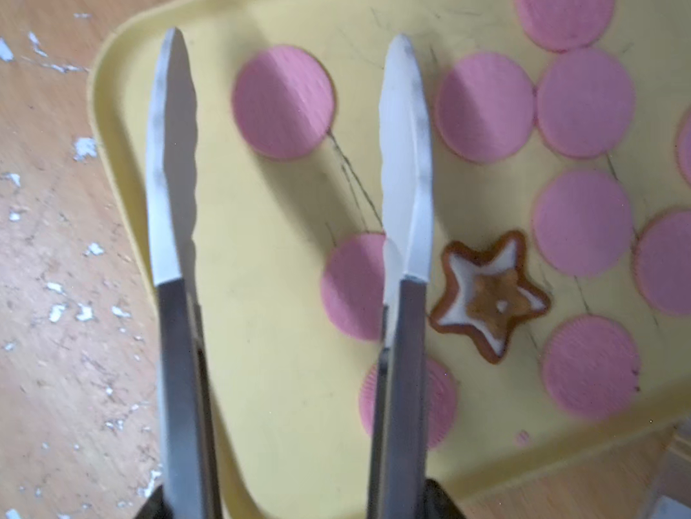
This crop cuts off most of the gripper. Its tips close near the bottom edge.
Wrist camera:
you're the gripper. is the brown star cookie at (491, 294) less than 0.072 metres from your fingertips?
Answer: no
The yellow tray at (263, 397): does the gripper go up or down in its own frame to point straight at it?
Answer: Move the gripper down.
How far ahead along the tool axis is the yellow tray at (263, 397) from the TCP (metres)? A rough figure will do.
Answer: It's 0.08 metres.
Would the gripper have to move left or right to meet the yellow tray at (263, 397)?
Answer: It's left for the yellow tray at (263, 397).
